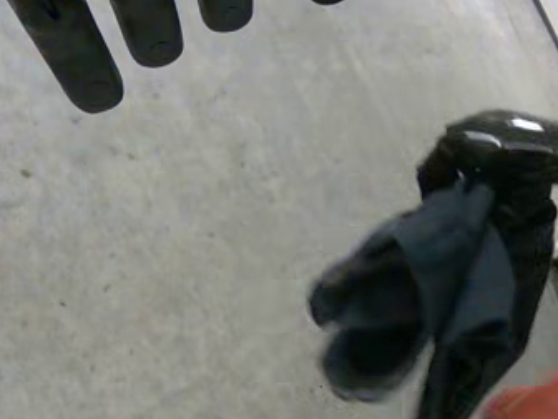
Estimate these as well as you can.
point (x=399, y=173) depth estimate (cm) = 130.9
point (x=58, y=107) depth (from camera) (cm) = 82.3
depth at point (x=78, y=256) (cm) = 75.2
